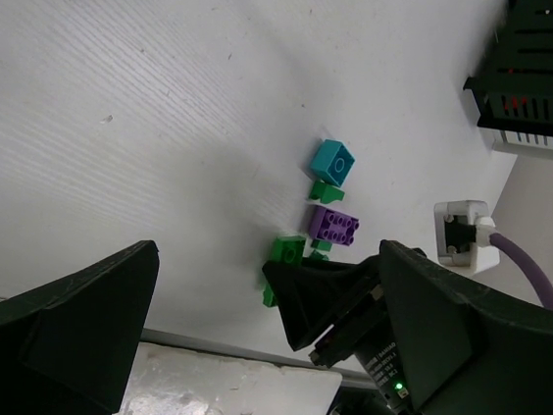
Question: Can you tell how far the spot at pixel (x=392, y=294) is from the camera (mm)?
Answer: Looks like 129 millimetres.

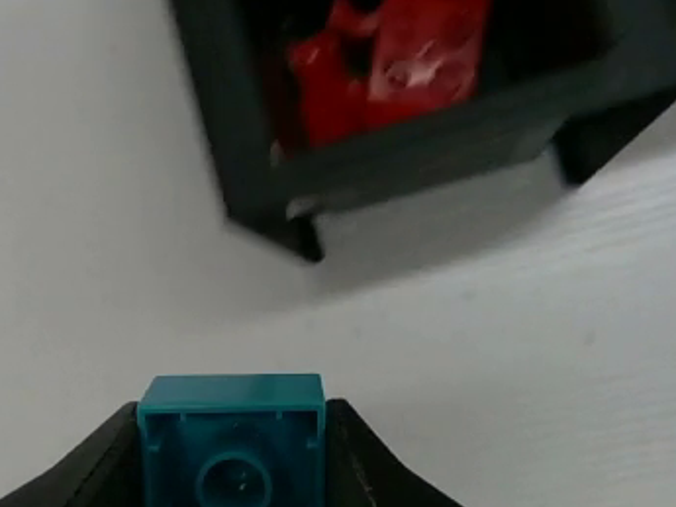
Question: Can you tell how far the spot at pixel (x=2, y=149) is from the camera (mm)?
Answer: Looks like 328 millimetres.

